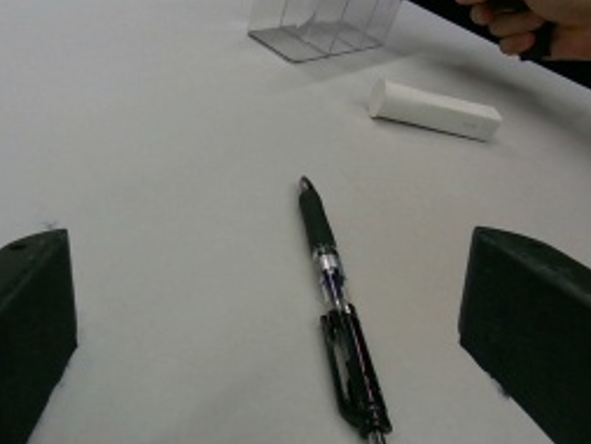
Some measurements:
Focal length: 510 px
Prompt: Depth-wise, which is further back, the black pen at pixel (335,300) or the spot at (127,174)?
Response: the spot at (127,174)

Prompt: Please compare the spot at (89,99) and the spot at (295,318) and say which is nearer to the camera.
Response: the spot at (295,318)

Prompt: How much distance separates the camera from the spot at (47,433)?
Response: around 146 millimeters

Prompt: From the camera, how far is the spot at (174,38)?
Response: around 379 millimeters

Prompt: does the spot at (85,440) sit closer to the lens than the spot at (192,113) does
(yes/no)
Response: yes

